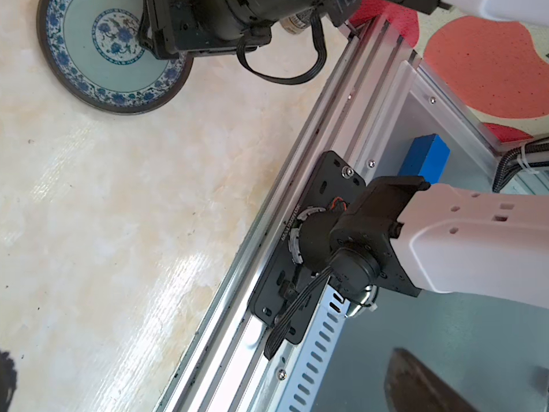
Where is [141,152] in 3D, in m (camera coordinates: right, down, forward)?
(-0.131, -0.048, 0.358)

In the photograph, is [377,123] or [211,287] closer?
[211,287]

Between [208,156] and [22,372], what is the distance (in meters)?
0.242

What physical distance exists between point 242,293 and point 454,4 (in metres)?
0.312

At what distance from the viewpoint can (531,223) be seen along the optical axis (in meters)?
0.281

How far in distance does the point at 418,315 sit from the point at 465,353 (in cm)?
9.2

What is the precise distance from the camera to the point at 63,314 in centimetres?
31.9

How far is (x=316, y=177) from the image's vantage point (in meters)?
0.468

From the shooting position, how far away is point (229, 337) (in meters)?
0.410

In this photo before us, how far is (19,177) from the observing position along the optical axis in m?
0.297

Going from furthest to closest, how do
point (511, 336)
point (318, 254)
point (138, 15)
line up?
point (511, 336)
point (318, 254)
point (138, 15)

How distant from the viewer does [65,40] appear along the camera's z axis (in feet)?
1.005

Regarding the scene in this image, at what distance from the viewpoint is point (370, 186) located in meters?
0.387

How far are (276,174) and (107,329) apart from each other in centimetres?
22.9

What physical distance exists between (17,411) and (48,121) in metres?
0.224

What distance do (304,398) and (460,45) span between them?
17.93 inches

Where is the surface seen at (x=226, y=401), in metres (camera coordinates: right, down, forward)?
(-0.052, 0.176, 0.406)

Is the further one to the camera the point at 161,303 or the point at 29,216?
the point at 161,303

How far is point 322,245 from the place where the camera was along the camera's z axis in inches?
16.09

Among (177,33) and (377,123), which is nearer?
(177,33)

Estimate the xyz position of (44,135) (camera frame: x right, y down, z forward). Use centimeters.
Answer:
(-20.4, -5.7, 30.7)

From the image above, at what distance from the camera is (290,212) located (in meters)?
0.453

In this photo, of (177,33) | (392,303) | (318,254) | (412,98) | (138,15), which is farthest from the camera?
(412,98)
